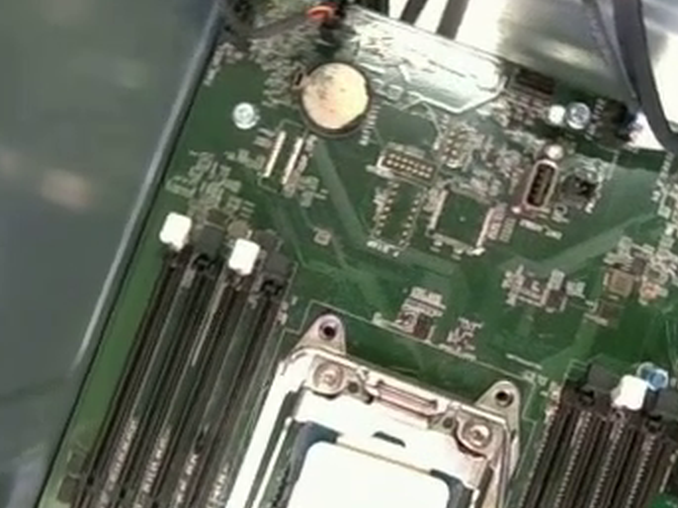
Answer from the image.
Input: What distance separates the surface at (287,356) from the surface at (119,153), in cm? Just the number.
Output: 7.5
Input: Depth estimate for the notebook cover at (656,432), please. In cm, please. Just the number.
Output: notebook cover not found
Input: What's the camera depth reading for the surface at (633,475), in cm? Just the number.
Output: 22.8
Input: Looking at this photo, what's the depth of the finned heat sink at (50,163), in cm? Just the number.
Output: not visible
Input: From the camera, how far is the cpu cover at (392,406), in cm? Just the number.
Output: 22.7
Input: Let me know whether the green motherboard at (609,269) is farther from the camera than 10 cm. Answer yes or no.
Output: yes
